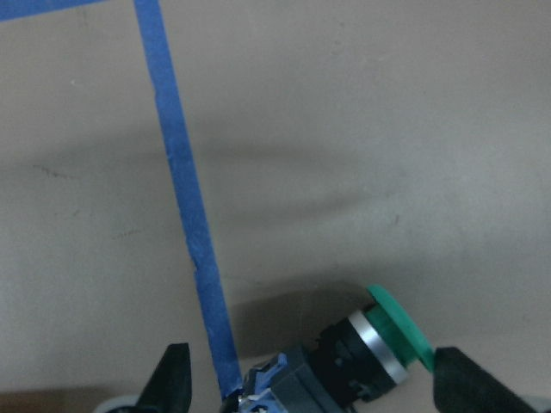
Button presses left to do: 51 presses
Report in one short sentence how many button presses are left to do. There are 51 button presses left to do.
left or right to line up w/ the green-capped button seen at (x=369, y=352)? I'd say right.
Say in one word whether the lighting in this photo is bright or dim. Dim
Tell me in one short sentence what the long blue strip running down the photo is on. The blue strip is on the flat grey surface.
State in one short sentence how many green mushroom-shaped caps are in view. There is one green mushroom-shaped cap in view.
